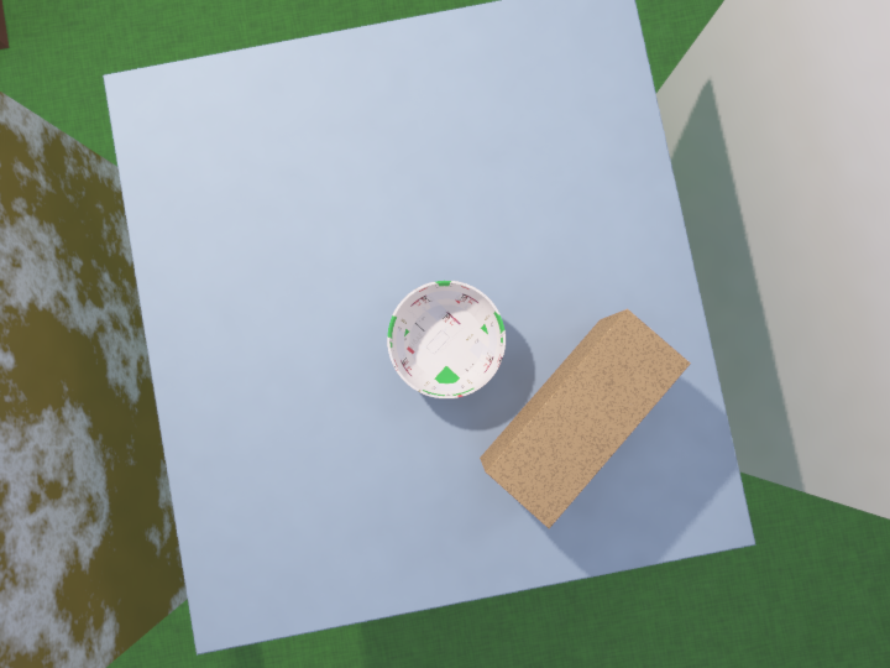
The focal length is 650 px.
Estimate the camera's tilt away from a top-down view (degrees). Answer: Roughly 4°.
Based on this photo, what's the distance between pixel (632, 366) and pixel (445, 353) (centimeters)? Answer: Roughly 23.1 cm.
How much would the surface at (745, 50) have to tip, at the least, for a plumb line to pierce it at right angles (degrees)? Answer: Roughly 90°.
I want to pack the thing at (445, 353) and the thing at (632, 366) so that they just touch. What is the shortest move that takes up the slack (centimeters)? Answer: Roughly 5.7 cm.
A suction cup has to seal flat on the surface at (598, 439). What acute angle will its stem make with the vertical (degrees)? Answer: Roughly 0°.
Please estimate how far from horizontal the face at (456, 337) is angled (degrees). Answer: Roughly 0°.
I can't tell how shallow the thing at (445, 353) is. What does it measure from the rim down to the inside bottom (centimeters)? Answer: Roughly 4.8 cm.
